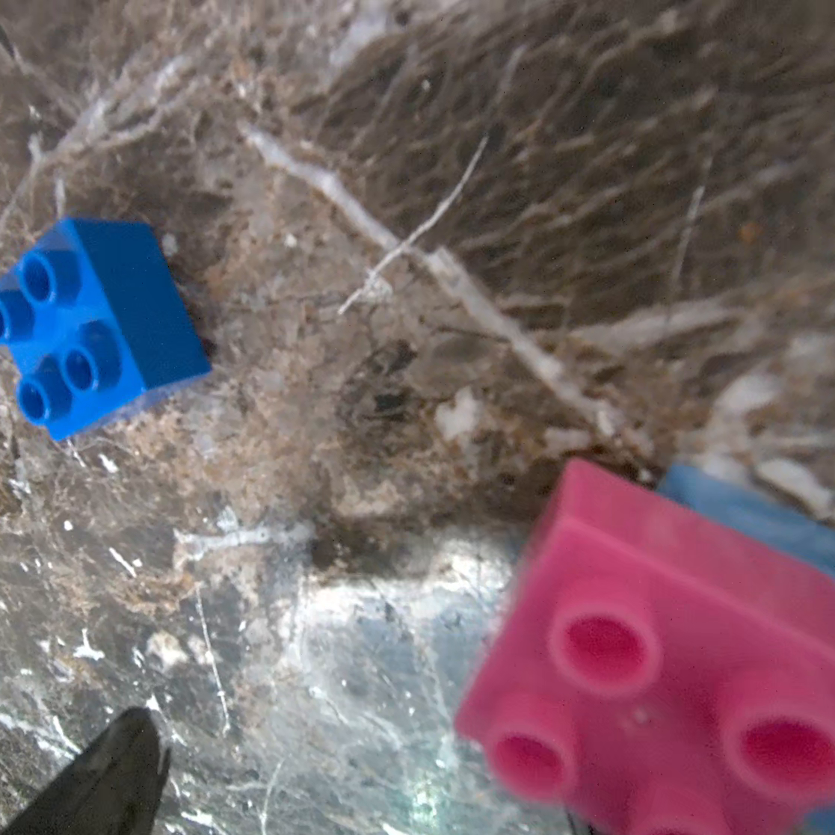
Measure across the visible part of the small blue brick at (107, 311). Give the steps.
Actual size ≈ 3.6 cm
Edge pixels: (13, 358), (172, 280)
Apparent size = √((172 − 13)² + (358 − 280)²) = 177 px
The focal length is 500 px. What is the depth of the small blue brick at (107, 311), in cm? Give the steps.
Depth = focal length × actual size / apparent size = 500 × 3.6 / 177 = 10.2 cm
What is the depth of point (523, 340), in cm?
8.3
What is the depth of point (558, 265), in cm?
7.8
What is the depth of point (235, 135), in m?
0.092
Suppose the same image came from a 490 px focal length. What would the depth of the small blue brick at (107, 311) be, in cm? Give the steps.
Depth = focal length × actual size / apparent size = 490 × 3.6 / 177 = 10.0 cm
